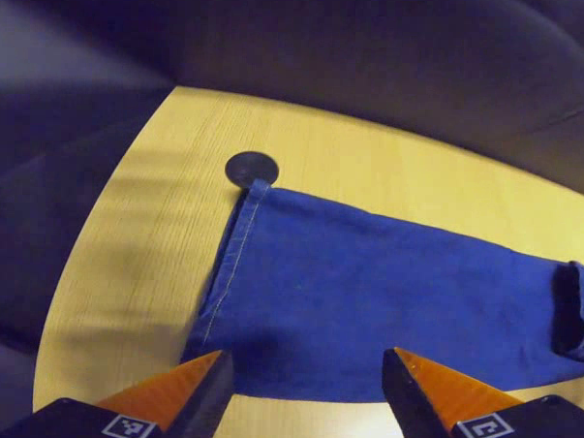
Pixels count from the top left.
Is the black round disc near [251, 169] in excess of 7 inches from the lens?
yes
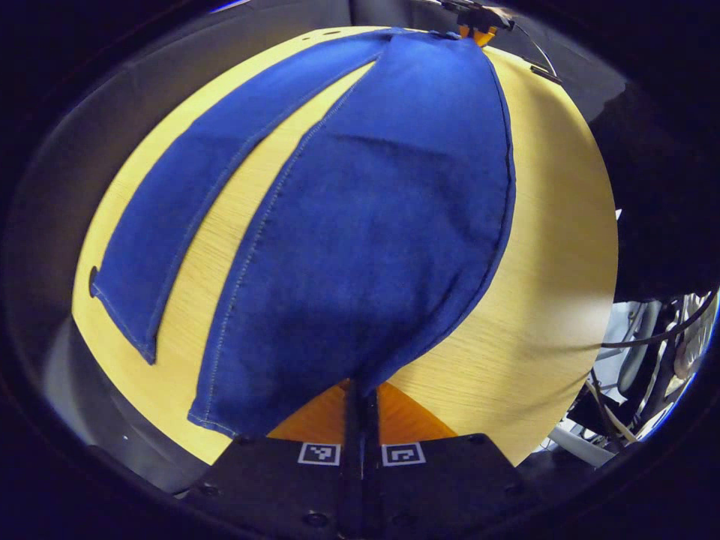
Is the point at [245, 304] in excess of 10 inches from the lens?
no
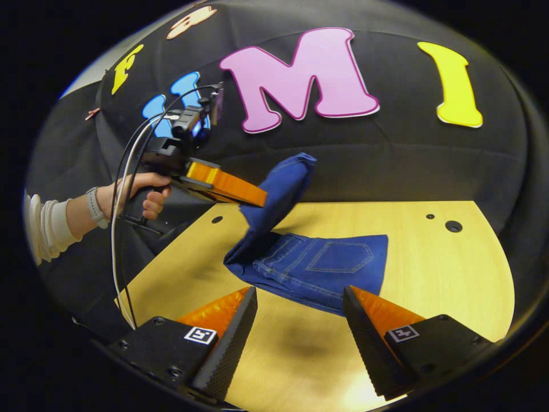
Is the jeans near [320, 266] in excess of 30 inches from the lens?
no
